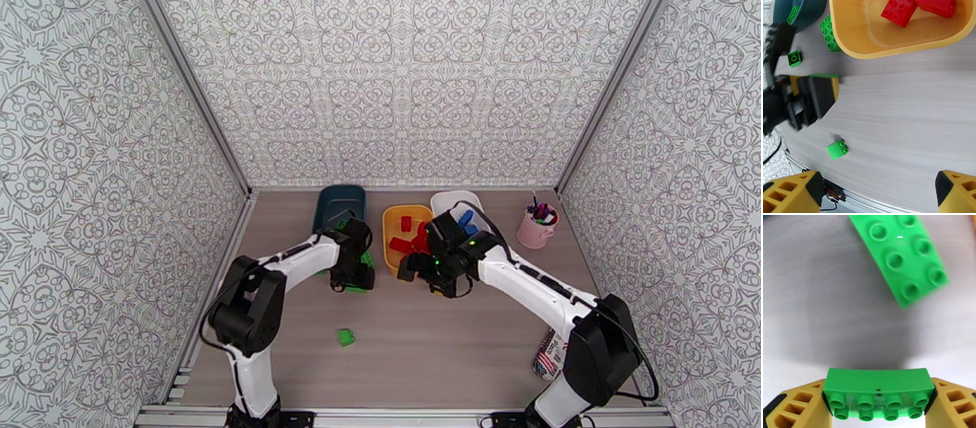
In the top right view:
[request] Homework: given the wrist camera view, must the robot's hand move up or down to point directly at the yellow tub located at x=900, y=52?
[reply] The answer is up.
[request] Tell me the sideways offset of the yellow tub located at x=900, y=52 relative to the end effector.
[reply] Should be 0.6 inches to the right.
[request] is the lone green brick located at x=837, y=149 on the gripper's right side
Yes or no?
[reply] no
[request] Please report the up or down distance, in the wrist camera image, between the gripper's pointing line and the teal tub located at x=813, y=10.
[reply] That's 5.9 inches up, gripper frame.
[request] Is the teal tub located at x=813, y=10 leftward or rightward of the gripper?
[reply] For the teal tub located at x=813, y=10, it's left.
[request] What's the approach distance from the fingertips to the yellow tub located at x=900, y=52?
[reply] 3.0 inches in the pointing direction.
